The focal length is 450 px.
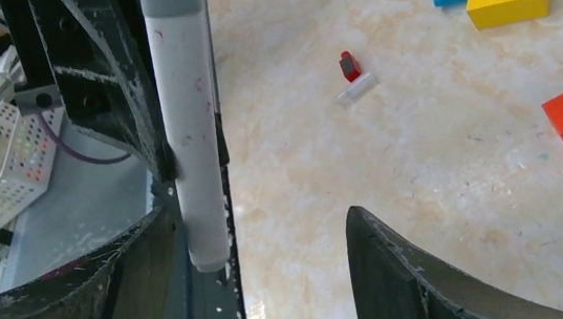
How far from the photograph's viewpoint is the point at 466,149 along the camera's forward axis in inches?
12.67

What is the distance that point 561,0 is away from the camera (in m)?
0.322

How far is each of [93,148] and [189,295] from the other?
1.299ft

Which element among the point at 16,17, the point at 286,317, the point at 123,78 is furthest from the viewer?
the point at 286,317

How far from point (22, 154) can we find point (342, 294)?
675 millimetres

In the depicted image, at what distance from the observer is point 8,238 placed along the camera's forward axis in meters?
0.792

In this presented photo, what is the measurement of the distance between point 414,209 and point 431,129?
0.211 ft

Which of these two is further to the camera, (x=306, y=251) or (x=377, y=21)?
(x=377, y=21)

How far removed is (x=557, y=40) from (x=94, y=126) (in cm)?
30.5

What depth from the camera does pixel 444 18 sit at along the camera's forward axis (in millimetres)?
385

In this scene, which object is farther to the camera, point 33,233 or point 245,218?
point 33,233

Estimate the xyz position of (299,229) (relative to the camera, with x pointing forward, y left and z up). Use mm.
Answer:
(390, -15, -60)

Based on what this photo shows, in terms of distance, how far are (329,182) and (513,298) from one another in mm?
311

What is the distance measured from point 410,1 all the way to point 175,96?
0.366 m

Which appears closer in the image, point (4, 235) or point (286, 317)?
point (286, 317)

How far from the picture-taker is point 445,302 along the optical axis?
0.244 ft

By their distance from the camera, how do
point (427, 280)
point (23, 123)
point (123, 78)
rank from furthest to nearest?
point (23, 123) > point (123, 78) > point (427, 280)

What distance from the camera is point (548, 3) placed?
323 mm

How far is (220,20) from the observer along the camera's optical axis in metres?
0.653

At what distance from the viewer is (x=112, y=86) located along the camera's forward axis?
16.0cm

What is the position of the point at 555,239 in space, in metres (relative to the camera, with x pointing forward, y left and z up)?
(0.262, -0.157, -0.046)

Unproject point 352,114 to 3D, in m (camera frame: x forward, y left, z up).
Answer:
(0.406, -0.063, 0.040)

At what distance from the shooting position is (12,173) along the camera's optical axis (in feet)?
2.445
